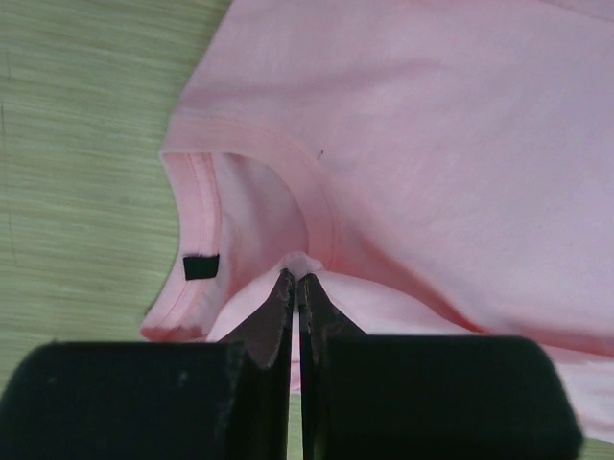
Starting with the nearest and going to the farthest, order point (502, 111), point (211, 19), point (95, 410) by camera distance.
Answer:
1. point (95, 410)
2. point (211, 19)
3. point (502, 111)

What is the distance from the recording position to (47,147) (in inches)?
7.46

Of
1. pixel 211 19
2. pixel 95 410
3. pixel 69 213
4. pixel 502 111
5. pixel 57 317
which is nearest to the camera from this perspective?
pixel 95 410

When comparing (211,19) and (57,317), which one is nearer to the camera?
(211,19)

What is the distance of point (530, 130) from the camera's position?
195mm

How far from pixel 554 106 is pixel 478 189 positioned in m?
0.054

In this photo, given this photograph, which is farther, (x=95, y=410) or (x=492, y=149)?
(x=492, y=149)

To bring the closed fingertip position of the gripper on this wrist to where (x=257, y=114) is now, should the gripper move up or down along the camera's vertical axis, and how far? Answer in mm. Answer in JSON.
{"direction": "up", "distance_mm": 76}

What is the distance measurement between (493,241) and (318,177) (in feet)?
0.388

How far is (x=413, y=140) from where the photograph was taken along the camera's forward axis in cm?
19.6

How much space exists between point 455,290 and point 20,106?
0.879 feet

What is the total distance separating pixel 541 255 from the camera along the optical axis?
0.788ft

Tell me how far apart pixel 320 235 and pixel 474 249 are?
0.098m

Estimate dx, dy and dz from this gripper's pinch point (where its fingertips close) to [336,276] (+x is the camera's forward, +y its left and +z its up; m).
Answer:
(0.076, -0.020, -0.008)

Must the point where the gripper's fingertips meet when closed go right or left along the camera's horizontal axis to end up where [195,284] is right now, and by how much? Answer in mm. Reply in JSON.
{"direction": "left", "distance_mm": 67}

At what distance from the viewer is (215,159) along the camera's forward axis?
0.646 feet

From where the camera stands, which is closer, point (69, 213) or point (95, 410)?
point (95, 410)

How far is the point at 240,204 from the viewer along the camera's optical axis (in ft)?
0.694

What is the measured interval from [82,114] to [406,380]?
8.00 inches

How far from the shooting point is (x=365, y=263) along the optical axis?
237 mm

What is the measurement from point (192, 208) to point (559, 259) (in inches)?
9.16

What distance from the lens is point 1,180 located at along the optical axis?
0.198 m

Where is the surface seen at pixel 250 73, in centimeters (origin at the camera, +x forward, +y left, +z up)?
(17.5, 2.7, 7.4)

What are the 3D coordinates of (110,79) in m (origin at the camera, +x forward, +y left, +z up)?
(0.173, 0.092, 0.071)

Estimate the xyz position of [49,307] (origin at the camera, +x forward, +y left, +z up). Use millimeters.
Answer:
(247, 171, -50)

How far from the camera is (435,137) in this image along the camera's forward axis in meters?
0.195

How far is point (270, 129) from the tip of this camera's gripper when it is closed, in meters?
0.082
